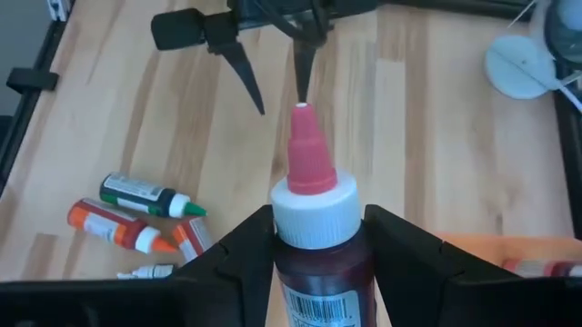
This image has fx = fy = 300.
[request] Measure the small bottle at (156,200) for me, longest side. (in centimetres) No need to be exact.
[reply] Probably 12 centimetres.
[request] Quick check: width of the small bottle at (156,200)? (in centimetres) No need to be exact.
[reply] 3 centimetres or so.
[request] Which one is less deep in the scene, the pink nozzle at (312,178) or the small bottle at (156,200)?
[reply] The pink nozzle is closer.
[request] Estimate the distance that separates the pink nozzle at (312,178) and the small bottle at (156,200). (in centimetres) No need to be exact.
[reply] ~29 centimetres
